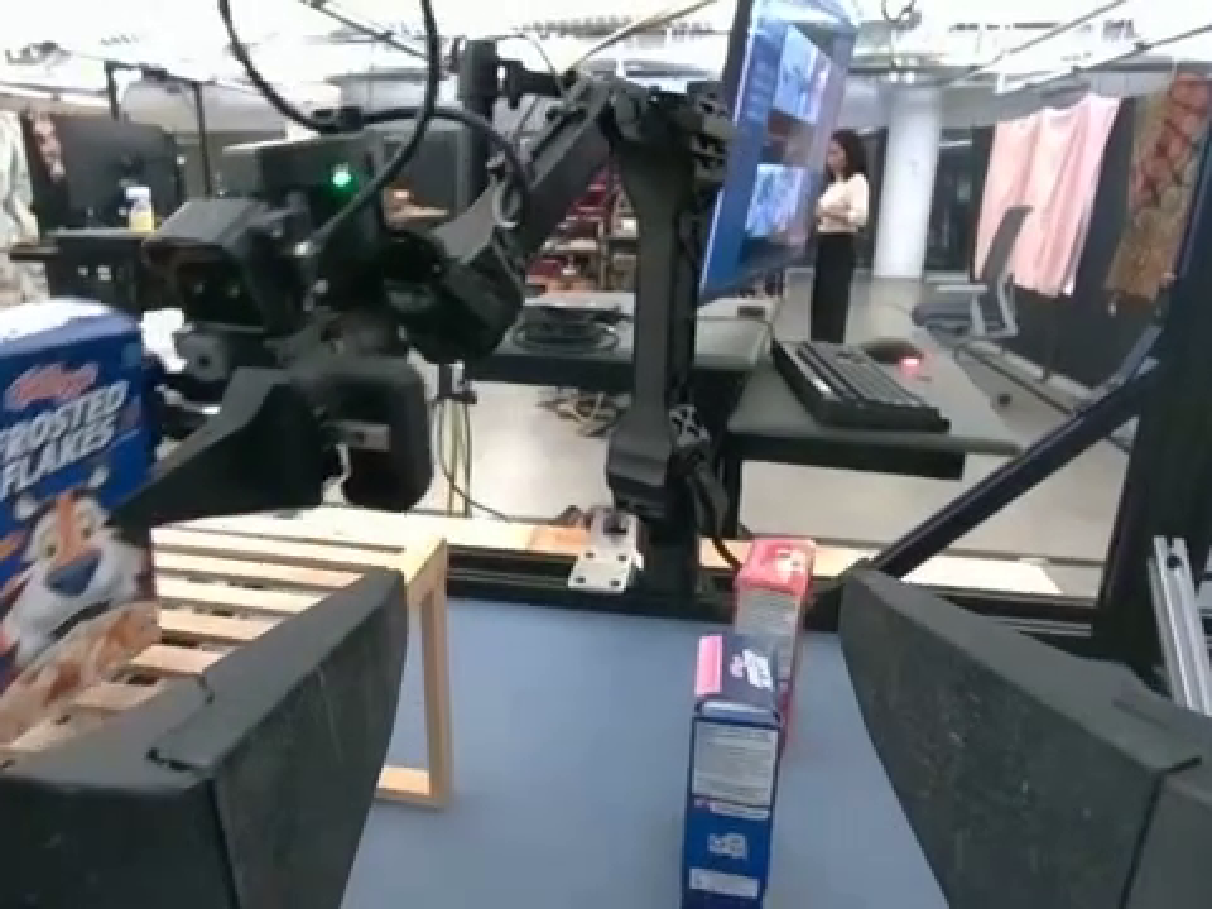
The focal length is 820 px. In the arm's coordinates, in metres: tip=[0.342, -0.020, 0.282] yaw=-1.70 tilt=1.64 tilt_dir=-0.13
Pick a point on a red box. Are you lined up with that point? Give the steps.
Red box: at (778, 566)
Going straight down, the gripper lands: below the image
Gap right in the image ≈ 0.136 m
Gap up in the image ≈ 0.376 m
Image right, in the arm's axes = (cos(yaw), sin(yaw)) = (cos(-1.70), sin(-1.70)) = (-0.129, -0.992)
Image up, in the arm's axes = (-sin(yaw), cos(yaw)) = (0.992, -0.129)
Move = gap right × image right + gap up × image up = 0.136 × (-0.129, -0.992) + 0.376 × (0.992, -0.129) = (0.355, -0.183) m
Target = tip + move = (0.342, -0.020) + (0.355, -0.183) = (0.697, -0.203) m
Length of the move = √(0.355² + (-0.183)²) = 0.399 m
Lined up (within 0.02 m)? 0.399 ≥ 0.02, so no
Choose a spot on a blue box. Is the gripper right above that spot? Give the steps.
Blue box: at (733, 718)
Going straight down, the gripper lands: below the image
Gap right in the image ≈ 0.077 m
Gap up in the image ≈ 0.224 m
Image right, in the arm's axes = (cos(yaw), sin(yaw)) = (cos(-1.70), sin(-1.70)) = (-0.129, -0.992)
Image up, in the arm's axes = (-sin(yaw), cos(yaw)) = (0.992, -0.129)
Move = gap right × image right + gap up × image up = 0.077 × (-0.129, -0.992) + 0.224 × (0.992, -0.129) = (0.212, -0.105) m
Target = tip + move = (0.342, -0.020) + (0.212, -0.105) = (0.554, -0.125) m
Length of the move = √(0.212² + (-0.105)²) = 0.237 m
Lined up (within 0.02 m)? 0.237 ≥ 0.02, so no
